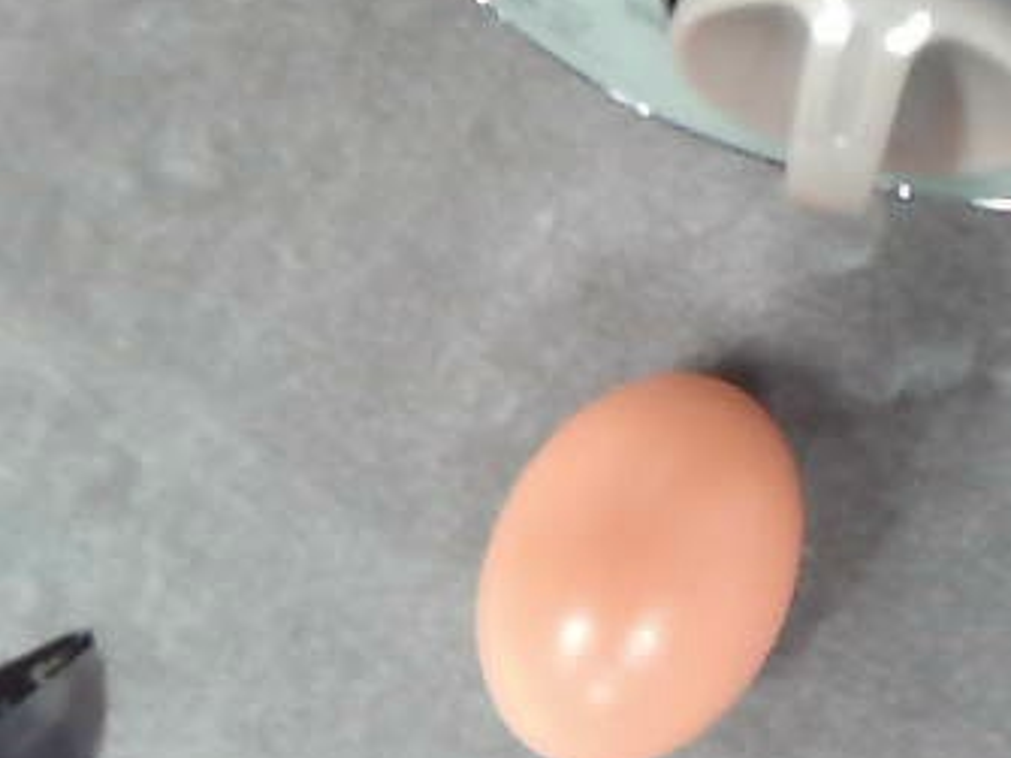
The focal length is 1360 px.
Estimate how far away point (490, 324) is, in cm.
22.7
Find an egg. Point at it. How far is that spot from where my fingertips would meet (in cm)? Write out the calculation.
Where the fingertips would meet: at (599, 672), depth ≈ 13.4 cm
Egg: at (641, 575), depth ≈ 18.1 cm
Forward = object depth - fingertip depth = 18.1 - 13.4 = 4.7 cm
Right of the fingertips ≈ 0.6 cm
Down from the fingertips ≈ -0.4 cm
Distance = sqrt(forward^2 + right^2 + down^2) = sqrt(4.7^2 + 0.6^2 + (-0.4)^2) = 4.8 cm
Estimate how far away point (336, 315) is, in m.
0.233
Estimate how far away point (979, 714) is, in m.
0.204
